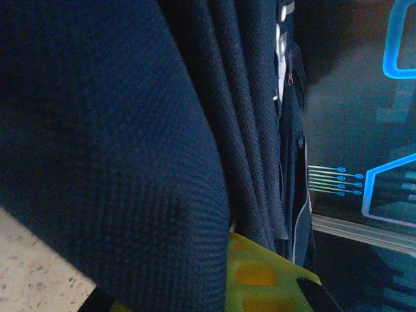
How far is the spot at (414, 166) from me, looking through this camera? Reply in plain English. The depth of the spot at (414, 166) is 51.6 cm.
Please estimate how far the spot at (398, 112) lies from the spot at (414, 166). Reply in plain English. A string stretched from the spot at (398, 112) to the spot at (414, 166) would measure 15.4 cm.
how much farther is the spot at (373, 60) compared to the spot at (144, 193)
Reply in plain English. The spot at (373, 60) sits deeper in the scene than the spot at (144, 193), by 34.0 cm.
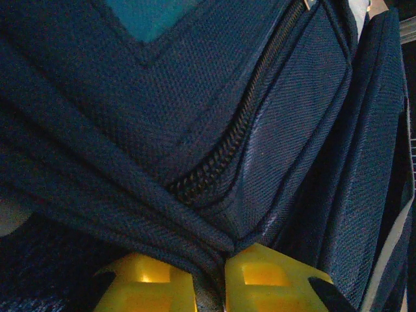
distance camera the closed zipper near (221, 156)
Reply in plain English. Judging by eye, the closed zipper near (221, 156) is 7.6 cm from the camera.
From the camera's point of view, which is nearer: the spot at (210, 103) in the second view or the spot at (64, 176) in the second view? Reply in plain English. In the depth comparison of the spot at (210, 103) in the second view and the spot at (64, 176) in the second view, the closer one is the spot at (64, 176) in the second view.
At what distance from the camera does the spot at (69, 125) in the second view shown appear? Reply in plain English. The spot at (69, 125) in the second view shown has a depth from the camera of 5.1 cm.
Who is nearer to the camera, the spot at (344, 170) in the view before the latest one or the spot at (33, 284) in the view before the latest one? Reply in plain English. Checking the spot at (344, 170) in the view before the latest one against the spot at (33, 284) in the view before the latest one, the one with less depth is the spot at (33, 284) in the view before the latest one.
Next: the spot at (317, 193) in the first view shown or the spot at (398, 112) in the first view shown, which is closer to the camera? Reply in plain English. Depth-wise, of the spot at (317, 193) in the first view shown and the spot at (398, 112) in the first view shown, the nearer is the spot at (398, 112) in the first view shown.
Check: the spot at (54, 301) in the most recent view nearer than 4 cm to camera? no
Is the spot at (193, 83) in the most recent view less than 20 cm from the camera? yes
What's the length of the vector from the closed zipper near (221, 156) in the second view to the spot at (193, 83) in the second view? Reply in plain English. The actual distance between the closed zipper near (221, 156) in the second view and the spot at (193, 83) in the second view is close to 2.3 cm.
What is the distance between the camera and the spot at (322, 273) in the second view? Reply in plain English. The distance between the lens and the spot at (322, 273) in the second view is 6.4 cm.
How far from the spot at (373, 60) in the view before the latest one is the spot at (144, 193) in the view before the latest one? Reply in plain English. Measured in 3D, the distance from the spot at (144, 193) in the view before the latest one to the spot at (373, 60) in the view before the latest one is 46.3 cm.
